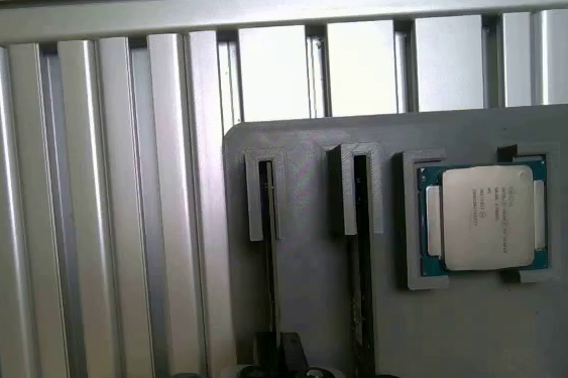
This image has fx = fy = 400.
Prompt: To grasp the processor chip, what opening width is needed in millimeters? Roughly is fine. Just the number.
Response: 37

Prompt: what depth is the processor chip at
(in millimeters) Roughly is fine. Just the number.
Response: 156

